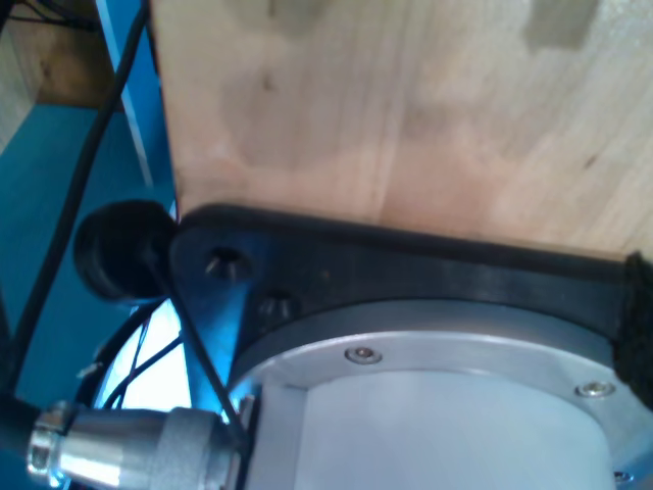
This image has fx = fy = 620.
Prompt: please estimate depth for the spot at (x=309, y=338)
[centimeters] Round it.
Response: 14 centimeters.

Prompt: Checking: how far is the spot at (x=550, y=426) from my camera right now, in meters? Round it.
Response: About 0.14 meters.

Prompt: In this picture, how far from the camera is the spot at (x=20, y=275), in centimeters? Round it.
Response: It's about 105 centimeters away.

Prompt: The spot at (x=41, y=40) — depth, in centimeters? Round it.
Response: 117 centimeters or so.

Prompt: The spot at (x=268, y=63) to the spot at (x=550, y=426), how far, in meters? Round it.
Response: Best guess: 0.10 meters.

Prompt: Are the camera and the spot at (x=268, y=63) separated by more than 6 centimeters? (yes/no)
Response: Yes

